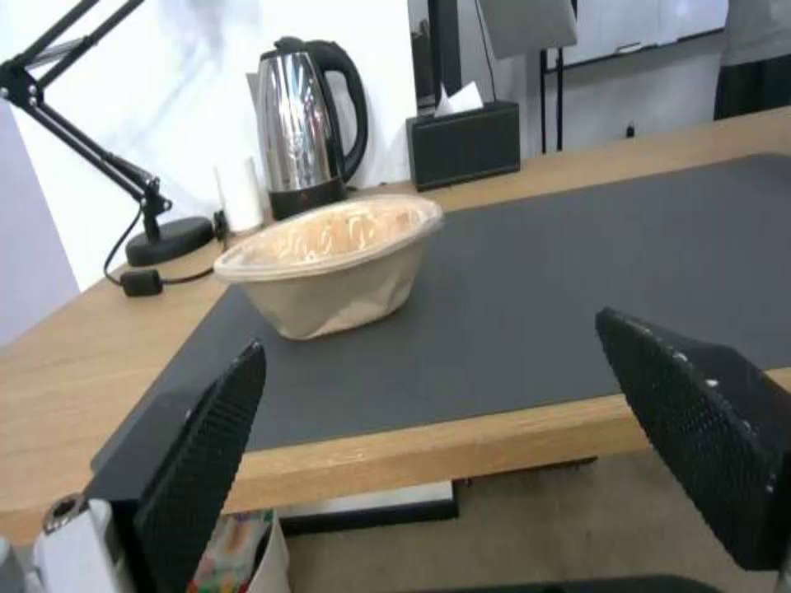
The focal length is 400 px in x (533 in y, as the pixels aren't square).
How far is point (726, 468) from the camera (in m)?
0.071
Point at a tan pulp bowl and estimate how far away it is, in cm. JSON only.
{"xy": [334, 268], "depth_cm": 30.2}
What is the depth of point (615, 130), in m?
2.708
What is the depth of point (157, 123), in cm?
83.7
